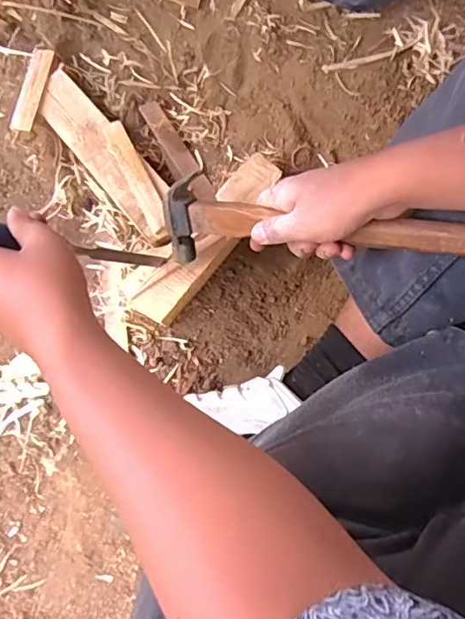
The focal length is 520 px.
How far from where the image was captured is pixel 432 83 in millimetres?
614

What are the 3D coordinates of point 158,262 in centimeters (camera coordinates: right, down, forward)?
(-7.6, -4.8, 53.9)

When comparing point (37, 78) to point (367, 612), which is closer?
point (367, 612)

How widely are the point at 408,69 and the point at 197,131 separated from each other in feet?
0.888

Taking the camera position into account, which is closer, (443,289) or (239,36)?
(443,289)

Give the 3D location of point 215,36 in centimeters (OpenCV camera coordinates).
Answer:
(-2.1, -33.6, 63.0)

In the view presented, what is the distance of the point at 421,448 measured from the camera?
1.141 feet

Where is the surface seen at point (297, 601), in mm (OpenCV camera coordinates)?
(27, 121, 221)

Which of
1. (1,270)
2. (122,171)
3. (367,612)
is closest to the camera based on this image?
(367,612)

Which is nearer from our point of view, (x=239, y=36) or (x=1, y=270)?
(x=1, y=270)

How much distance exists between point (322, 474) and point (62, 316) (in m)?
0.186

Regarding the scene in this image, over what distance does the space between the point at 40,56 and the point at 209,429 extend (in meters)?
0.512

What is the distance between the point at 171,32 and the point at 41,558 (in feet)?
2.032

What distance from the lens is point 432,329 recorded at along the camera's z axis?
43.0cm

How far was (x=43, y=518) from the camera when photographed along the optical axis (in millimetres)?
580

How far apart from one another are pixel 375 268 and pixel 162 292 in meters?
0.218

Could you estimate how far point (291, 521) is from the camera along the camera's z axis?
250 millimetres

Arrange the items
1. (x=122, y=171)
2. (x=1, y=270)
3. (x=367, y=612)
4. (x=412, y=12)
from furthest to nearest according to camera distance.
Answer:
(x=412, y=12)
(x=122, y=171)
(x=1, y=270)
(x=367, y=612)

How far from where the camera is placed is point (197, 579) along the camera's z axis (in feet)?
0.762

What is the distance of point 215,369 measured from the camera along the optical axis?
1.848 ft

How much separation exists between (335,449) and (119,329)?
1.026 ft

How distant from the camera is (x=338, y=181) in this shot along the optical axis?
15.26 inches

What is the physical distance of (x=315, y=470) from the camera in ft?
1.052
